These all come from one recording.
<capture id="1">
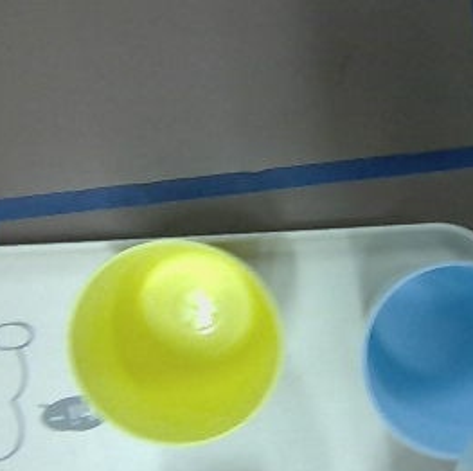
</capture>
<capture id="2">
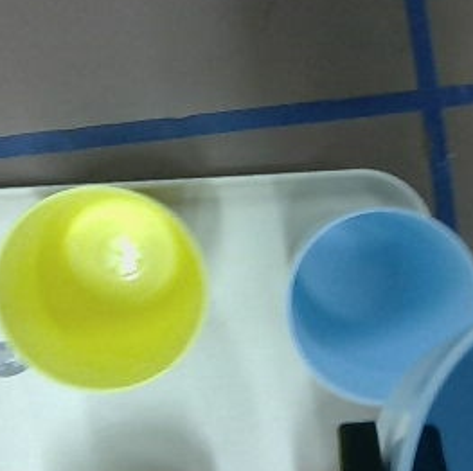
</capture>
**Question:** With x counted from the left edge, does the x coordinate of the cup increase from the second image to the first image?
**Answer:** yes

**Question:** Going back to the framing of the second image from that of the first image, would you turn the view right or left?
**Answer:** right

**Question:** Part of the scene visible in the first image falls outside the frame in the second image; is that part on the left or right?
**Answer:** left

